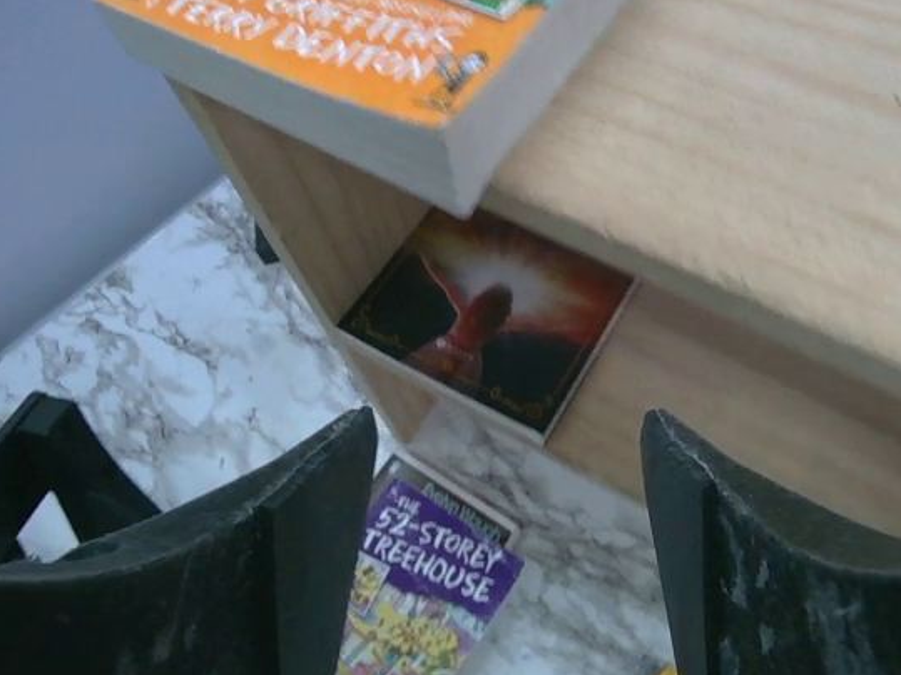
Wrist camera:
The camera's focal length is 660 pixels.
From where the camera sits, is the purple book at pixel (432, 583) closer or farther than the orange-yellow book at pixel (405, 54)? farther
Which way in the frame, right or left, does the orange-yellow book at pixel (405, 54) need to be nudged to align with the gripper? right
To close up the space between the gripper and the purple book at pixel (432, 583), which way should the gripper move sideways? left
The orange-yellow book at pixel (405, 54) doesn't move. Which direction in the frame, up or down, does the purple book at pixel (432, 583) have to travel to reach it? up
